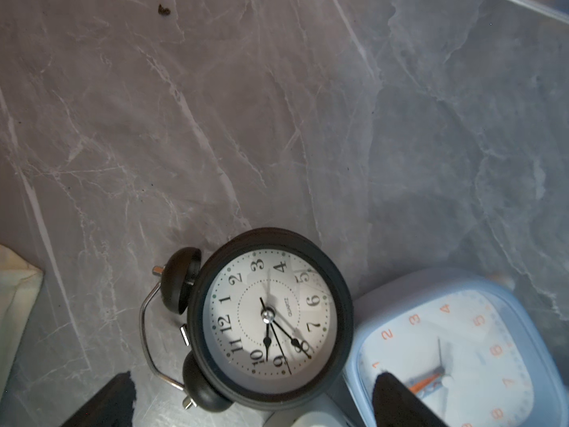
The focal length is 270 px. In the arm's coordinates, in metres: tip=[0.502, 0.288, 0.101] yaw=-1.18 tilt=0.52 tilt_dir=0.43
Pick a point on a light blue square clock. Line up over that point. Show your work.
Light blue square clock: pixel (460, 365)
Spot straight below the gripper: (257, 344)
Offset right in the picture ≈ 0.106 m
Offset up in the picture ≈ -0.010 m
Picture right, in the arm's axes = (cos(yaw), sin(yaw)) = (cos(-1.18), sin(-1.18)) = (0.381, -0.925)
Picture up, in the arm's axes = (-sin(yaw), cos(yaw)) = (0.925, 0.381)
Move = offset right × picture right + offset up × picture up = 0.106 × (0.381, -0.925) + (-0.010) × (0.925, 0.381) = (0.031, -0.102) m
New position = tip + move = (0.502, 0.288) + (0.031, -0.102) = (0.533, 0.186) m
Distance to move = √(0.031² + (-0.102)²) = 0.107 m
Lined up before moving (within 0.02 m)? 0.107 ≥ 0.02, so no
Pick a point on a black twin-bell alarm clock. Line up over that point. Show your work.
Black twin-bell alarm clock: pixel (270, 317)
Spot straight below the gripper: (257, 344)
Offset right in the picture ≈ 0.007 m
Offset up in the picture ≈ 0.013 m
Picture right, in the arm's axes = (cos(yaw), sin(yaw)) = (cos(-1.18), sin(-1.18)) = (0.381, -0.925)
Picture up, in the arm's axes = (-sin(yaw), cos(yaw)) = (0.925, 0.381)
Move = offset right × picture right + offset up × picture up = 0.007 × (0.381, -0.925) + 0.013 × (0.925, 0.381) = (0.015, -0.002) m
New position = tip + move = (0.502, 0.288) + (0.015, -0.002) = (0.517, 0.286) m
Distance to move = √(0.015² + (-0.002)²) = 0.015 m
Lined up before moving (within 0.02 m)? 0.015 < 0.02, so yes
